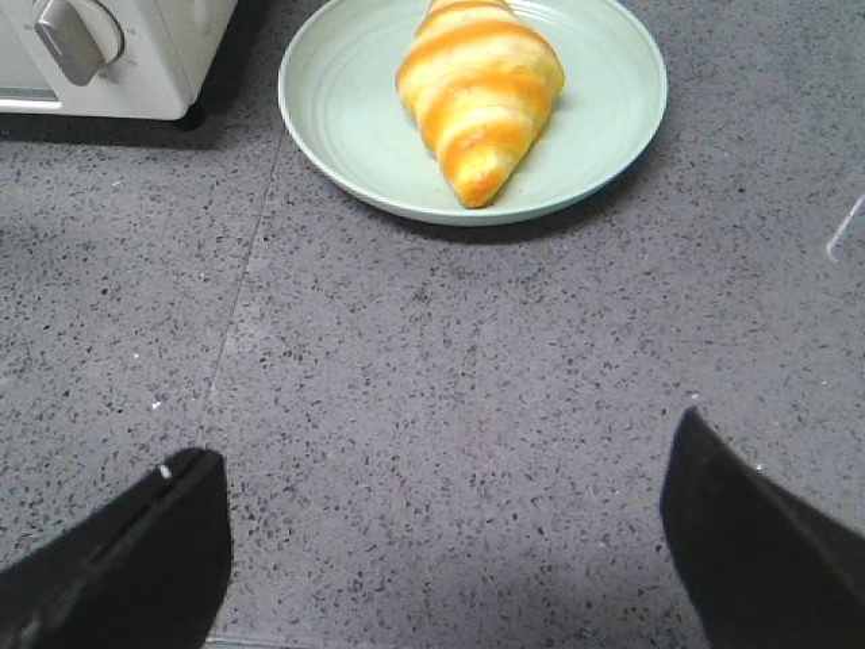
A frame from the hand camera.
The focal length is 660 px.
<question>How far apart are the jaw tips and the plate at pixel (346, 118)?</question>
<answer>0.284 meters.</answer>
<question>How far away from the fingertips is the white appliance?</question>
<answer>0.267 meters.</answer>
